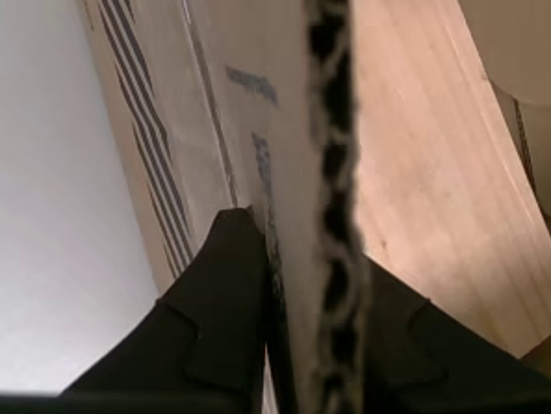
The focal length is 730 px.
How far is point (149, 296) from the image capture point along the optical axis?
22.2 centimetres

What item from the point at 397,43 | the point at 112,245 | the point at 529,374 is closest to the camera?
the point at 529,374

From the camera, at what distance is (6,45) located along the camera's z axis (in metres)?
0.19

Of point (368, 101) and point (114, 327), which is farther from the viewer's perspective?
point (114, 327)

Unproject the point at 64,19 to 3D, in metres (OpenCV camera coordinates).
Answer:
(-0.058, -0.051, 0.196)

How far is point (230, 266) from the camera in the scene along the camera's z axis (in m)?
0.09

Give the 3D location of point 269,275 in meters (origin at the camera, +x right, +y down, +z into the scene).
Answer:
(-0.001, 0.008, 0.087)

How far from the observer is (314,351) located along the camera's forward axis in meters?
0.07

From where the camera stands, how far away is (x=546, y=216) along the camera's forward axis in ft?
0.89

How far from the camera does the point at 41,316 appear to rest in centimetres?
21.1

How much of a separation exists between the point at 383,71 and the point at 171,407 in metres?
0.16

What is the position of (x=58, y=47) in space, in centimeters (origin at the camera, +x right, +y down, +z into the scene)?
(-6.0, -4.4, 19.7)

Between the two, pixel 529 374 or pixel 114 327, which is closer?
pixel 529 374

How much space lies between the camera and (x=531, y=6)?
0.817 feet

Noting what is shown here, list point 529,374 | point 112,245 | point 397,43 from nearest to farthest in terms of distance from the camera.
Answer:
point 529,374 → point 397,43 → point 112,245

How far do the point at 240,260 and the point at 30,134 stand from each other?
0.427 feet

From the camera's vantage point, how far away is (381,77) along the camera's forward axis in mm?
185

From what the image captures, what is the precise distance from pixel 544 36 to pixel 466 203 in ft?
0.28

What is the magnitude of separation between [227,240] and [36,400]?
0.06 meters

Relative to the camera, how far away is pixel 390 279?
86 mm

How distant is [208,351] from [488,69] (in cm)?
20.5
